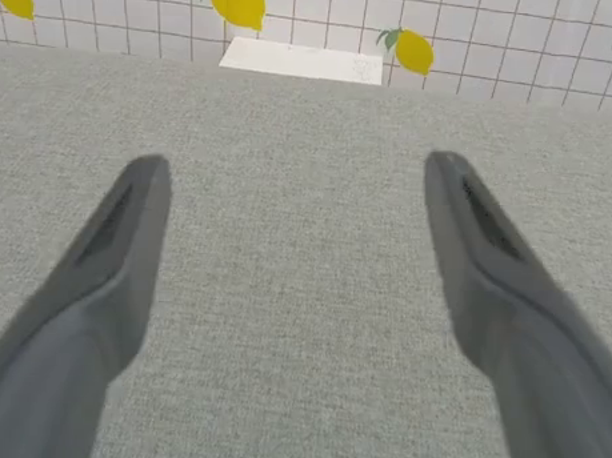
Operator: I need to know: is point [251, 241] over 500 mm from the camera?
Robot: no
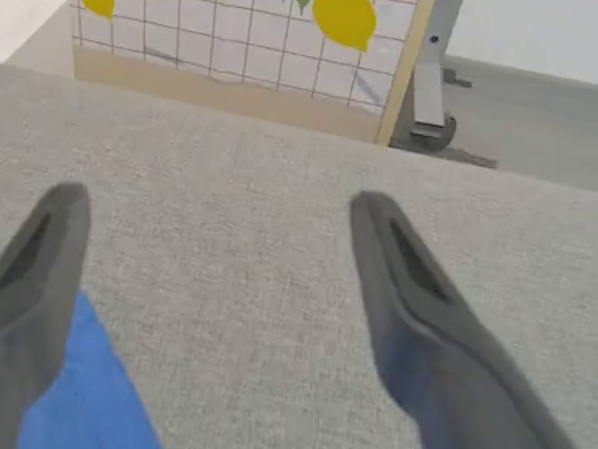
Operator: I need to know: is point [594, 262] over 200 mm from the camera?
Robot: yes
